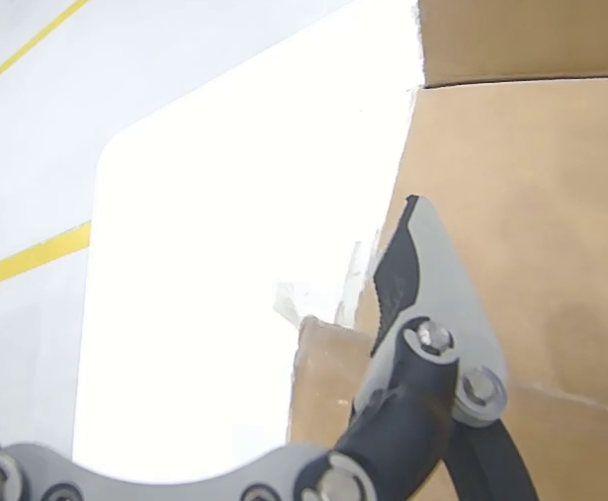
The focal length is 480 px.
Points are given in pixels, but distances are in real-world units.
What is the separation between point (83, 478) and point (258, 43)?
1.53 m

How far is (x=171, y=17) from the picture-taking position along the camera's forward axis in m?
1.71

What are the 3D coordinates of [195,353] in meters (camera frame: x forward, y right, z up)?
(0.485, -0.108, -0.104)

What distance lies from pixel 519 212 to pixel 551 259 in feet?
0.07

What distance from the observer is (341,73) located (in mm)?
498

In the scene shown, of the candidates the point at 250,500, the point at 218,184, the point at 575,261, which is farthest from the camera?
the point at 218,184

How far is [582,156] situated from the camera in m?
0.22

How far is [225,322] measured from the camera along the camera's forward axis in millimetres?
479

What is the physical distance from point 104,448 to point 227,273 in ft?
0.77

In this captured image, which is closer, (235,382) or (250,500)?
(250,500)

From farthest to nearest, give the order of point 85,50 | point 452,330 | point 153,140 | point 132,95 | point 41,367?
point 85,50
point 132,95
point 41,367
point 153,140
point 452,330

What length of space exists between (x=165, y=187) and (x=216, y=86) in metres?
0.15

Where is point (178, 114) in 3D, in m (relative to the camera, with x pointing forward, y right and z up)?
(0.600, -0.160, 0.179)

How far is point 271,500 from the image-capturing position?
0.07m

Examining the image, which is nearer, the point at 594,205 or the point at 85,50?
the point at 594,205

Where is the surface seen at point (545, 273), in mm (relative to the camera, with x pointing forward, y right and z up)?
(218, 93, -8)

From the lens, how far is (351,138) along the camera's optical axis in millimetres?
472

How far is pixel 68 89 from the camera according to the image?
1925 millimetres

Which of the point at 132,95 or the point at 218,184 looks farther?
the point at 132,95

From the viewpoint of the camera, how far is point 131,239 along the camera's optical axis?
1.878ft

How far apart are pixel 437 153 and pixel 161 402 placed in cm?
37.4

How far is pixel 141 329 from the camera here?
20.65 inches

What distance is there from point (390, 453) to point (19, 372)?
1.79 metres
